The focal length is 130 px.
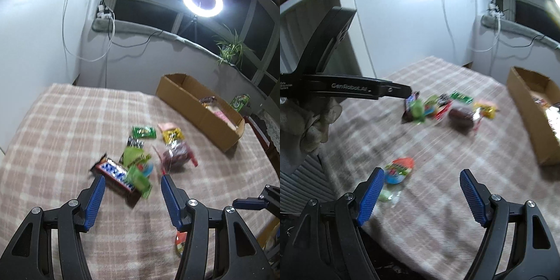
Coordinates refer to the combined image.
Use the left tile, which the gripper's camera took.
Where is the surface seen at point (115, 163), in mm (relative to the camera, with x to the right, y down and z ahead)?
(-32, 31, 171)

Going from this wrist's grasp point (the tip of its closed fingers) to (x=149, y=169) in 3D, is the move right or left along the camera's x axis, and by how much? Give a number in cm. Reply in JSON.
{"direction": "right", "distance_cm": 2.0}

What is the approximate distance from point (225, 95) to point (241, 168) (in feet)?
2.600

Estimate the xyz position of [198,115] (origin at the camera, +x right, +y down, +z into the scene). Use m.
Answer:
(0.141, -0.059, 0.293)

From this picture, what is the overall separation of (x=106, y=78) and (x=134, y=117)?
536mm

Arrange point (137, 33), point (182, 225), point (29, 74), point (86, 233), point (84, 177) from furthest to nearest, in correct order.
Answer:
1. point (137, 33)
2. point (29, 74)
3. point (84, 177)
4. point (86, 233)
5. point (182, 225)

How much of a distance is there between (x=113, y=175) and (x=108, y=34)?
0.657 m

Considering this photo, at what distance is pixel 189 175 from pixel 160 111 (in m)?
0.167

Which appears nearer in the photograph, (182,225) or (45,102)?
(182,225)

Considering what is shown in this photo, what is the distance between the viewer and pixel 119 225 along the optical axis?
13.5 cm

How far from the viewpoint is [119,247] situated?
116 mm

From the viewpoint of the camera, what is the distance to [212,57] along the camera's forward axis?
23.72 inches

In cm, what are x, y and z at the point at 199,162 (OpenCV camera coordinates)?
(11.7, 4.3, 24.1)

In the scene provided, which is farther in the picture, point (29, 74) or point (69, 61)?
point (69, 61)

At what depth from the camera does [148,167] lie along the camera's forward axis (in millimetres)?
184

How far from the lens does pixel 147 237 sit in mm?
132

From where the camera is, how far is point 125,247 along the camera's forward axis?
11.8cm

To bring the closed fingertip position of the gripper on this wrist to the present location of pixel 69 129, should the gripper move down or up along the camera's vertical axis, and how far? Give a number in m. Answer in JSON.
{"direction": "up", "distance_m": 0.058}

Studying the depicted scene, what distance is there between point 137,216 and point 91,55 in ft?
2.369

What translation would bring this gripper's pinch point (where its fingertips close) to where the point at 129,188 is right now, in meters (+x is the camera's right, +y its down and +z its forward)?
(-0.006, 0.022, 0.024)

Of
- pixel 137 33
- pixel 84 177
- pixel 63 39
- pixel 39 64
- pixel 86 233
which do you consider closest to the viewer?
pixel 86 233

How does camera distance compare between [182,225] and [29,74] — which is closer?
[182,225]

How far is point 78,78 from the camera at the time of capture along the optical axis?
643 mm

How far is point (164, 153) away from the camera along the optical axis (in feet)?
0.657

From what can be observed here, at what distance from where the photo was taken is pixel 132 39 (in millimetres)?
524

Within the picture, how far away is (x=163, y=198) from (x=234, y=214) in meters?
0.125

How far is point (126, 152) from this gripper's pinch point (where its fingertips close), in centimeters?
6.8
